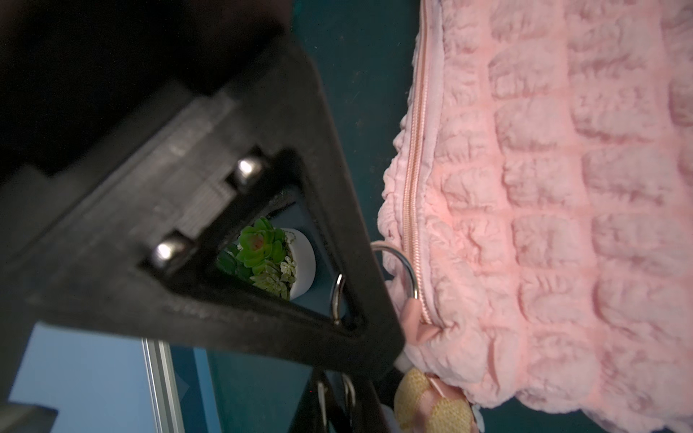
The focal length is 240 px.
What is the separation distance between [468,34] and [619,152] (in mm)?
88

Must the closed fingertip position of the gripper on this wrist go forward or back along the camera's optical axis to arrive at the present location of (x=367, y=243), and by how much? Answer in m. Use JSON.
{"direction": "back", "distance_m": 0.035}

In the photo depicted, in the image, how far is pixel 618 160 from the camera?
0.344 ft

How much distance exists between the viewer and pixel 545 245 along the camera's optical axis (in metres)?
0.110

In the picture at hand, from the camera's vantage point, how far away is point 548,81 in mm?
113

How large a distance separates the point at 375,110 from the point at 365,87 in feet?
0.081

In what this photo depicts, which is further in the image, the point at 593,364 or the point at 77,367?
the point at 77,367

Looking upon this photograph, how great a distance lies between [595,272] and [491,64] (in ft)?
0.336

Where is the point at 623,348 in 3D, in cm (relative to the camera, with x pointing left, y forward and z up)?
(-11.5, 9.8, -4.4)

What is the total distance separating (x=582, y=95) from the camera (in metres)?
0.111

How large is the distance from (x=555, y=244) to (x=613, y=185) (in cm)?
3.5

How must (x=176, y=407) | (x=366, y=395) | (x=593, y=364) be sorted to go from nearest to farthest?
1. (x=366, y=395)
2. (x=593, y=364)
3. (x=176, y=407)

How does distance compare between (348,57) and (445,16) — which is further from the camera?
(348,57)

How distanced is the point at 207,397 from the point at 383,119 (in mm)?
497

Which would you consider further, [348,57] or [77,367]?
[77,367]

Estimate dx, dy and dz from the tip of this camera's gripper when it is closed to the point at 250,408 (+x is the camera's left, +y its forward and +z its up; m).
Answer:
(0.140, 0.274, -0.200)

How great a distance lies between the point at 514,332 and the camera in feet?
0.363

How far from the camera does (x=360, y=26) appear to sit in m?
0.226

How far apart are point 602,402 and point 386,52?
0.828 feet

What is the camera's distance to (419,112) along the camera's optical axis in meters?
0.135

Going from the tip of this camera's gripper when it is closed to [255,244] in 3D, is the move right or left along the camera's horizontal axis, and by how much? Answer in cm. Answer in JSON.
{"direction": "left", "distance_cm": 8.3}

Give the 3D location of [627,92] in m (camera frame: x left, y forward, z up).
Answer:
(-0.122, 0.104, 0.057)

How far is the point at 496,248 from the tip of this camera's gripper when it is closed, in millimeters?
91

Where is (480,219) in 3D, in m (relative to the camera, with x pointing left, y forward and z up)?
(-0.070, 0.122, 0.006)

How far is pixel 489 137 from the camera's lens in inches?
4.82

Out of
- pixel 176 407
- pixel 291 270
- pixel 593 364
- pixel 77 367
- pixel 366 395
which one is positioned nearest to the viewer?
pixel 366 395

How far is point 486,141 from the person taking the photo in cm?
12.3
